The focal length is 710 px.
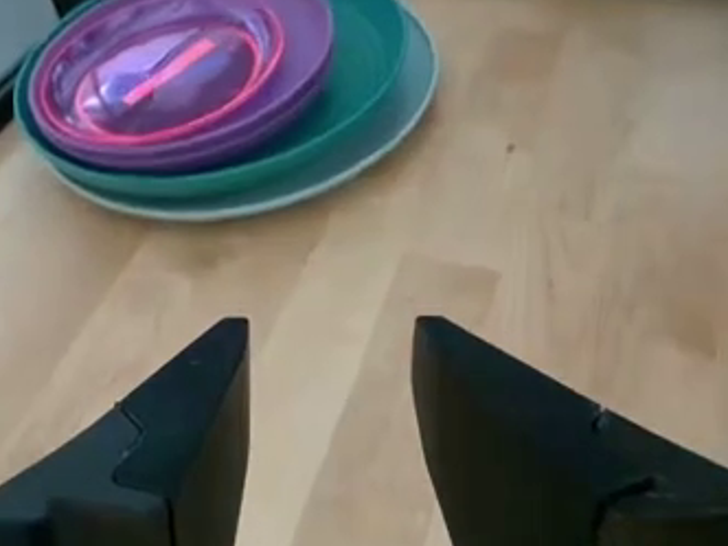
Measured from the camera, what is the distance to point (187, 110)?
40.2 cm

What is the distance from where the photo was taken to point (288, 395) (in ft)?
1.052

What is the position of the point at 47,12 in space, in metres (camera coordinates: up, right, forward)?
(0.957, -1.159, 2.419)

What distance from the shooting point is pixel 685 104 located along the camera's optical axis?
0.431 m

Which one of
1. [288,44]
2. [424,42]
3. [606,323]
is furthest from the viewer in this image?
[424,42]

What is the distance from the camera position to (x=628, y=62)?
462 millimetres

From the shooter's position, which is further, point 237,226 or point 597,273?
point 237,226

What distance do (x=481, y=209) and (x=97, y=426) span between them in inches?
13.21

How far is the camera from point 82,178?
37.7 centimetres

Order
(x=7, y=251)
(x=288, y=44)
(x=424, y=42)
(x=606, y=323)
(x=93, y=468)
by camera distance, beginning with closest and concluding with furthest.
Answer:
(x=93, y=468)
(x=606, y=323)
(x=7, y=251)
(x=288, y=44)
(x=424, y=42)

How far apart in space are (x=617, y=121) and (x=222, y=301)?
248 millimetres

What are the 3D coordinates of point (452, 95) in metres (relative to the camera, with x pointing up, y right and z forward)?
(0.112, 0.054, 0.452)

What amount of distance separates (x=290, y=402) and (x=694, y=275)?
196 millimetres

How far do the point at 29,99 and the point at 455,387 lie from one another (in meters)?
0.408

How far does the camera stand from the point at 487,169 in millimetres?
407

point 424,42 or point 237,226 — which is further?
point 424,42

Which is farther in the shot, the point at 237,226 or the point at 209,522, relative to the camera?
the point at 237,226

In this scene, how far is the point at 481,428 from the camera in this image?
3.29 inches

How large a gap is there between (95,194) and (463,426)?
34.5cm

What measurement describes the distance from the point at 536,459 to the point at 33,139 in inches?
15.46

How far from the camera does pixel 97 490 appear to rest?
56mm

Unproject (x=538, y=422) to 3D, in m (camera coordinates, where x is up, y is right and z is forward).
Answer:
(-0.015, 0.017, 0.075)

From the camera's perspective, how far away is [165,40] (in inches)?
17.74
